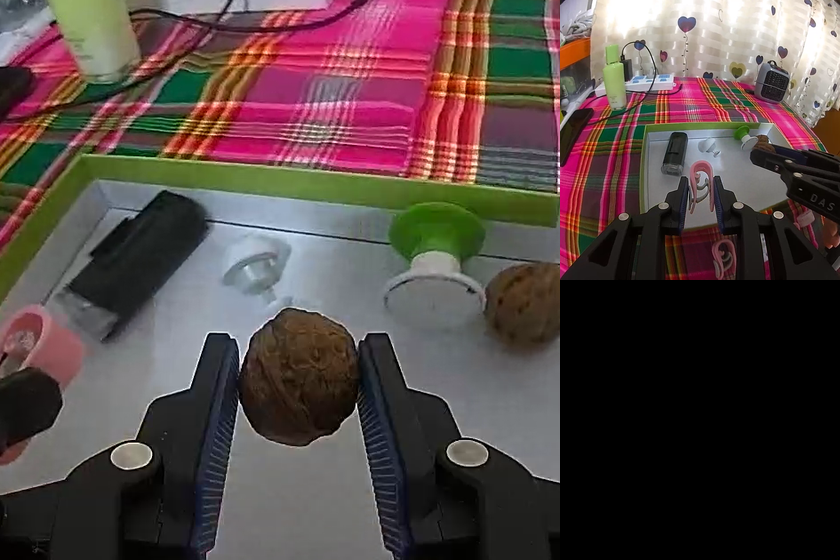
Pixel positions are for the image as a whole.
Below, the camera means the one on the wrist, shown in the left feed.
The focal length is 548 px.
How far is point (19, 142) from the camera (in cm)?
33.1
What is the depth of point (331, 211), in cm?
20.6
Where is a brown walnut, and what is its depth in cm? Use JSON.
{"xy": [298, 388], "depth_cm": 10.5}
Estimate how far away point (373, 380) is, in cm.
10.1
